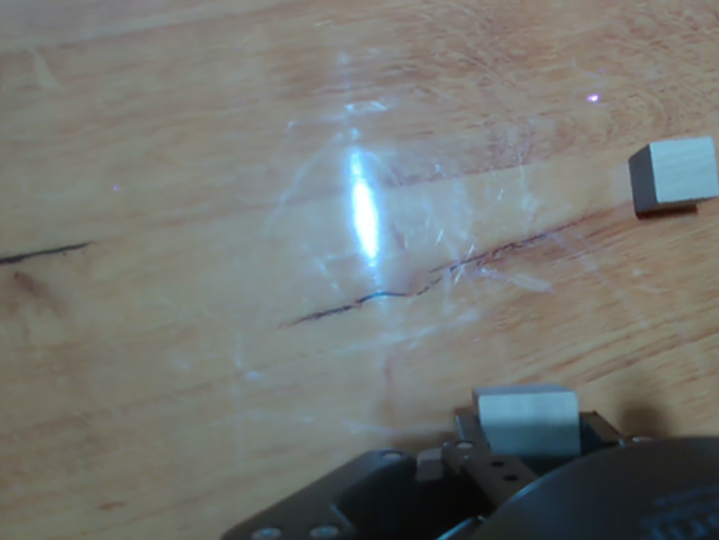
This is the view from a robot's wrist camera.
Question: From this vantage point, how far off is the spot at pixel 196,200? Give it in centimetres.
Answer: 34.8

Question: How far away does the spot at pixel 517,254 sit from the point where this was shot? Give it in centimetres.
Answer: 33.9

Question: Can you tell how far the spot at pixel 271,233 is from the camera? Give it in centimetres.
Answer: 34.5

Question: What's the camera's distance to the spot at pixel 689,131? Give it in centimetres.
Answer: 33.9

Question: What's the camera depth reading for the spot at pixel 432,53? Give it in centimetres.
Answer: 34.9

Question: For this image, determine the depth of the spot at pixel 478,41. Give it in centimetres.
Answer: 34.8

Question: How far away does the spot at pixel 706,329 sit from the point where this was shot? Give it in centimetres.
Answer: 33.2

